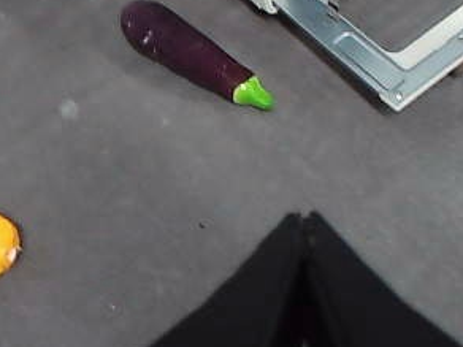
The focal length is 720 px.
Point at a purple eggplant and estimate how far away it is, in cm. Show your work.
Location: (157, 34)
Endpoints: (185, 76), (209, 39)
Span in pixels = √((209 − 185)² + (76 − 39)²) = 44 px
True span ≈ 3.8 cm
Distance = focal length × true span / span in pixels = 720 × 3.8 / 44 = 62.2 cm
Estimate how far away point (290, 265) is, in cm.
10.6
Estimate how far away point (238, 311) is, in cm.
9.2
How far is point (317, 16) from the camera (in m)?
0.607
